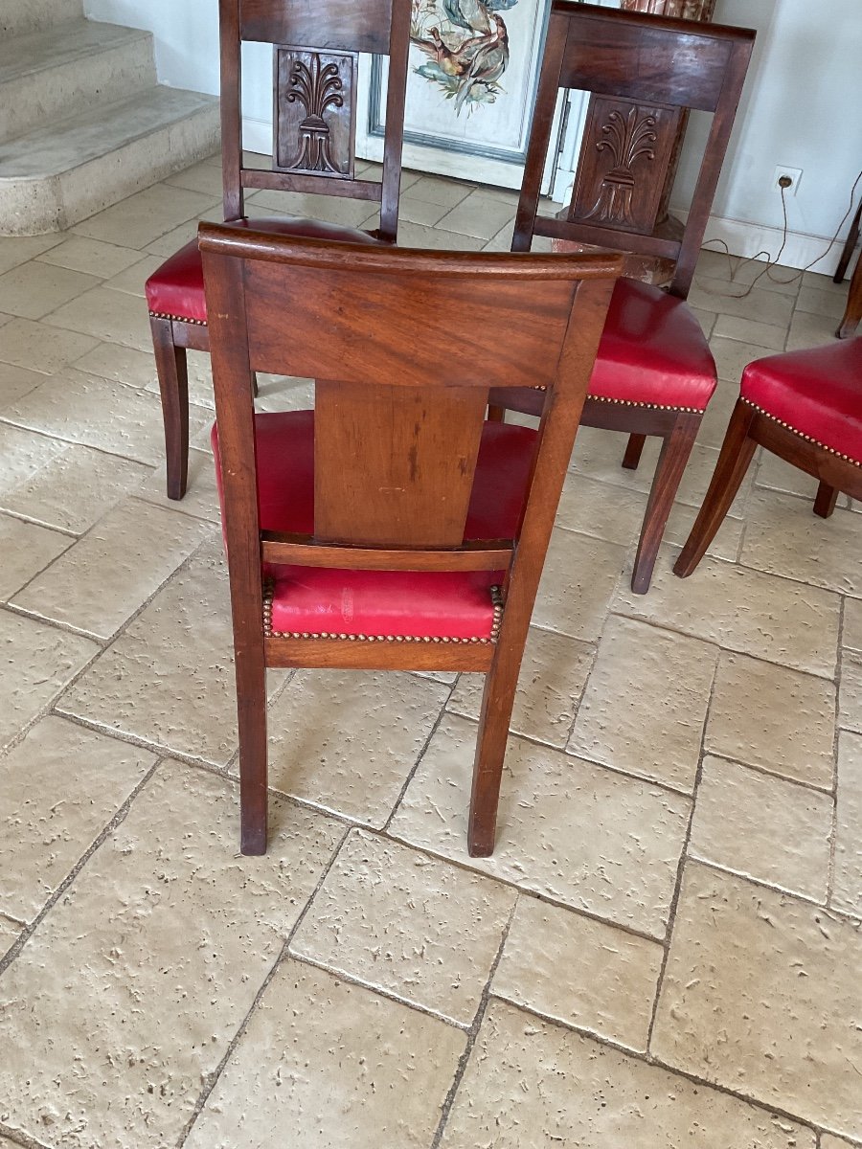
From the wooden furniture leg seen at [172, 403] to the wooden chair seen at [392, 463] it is 1.11 metres.
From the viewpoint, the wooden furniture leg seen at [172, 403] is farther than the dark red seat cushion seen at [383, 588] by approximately 0.80 metres.
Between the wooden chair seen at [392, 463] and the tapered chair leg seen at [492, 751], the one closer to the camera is the wooden chair.
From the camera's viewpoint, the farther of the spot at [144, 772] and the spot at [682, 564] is the spot at [682, 564].
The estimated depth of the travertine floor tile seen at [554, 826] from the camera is 2.39 metres.
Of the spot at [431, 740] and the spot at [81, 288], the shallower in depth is the spot at [431, 740].
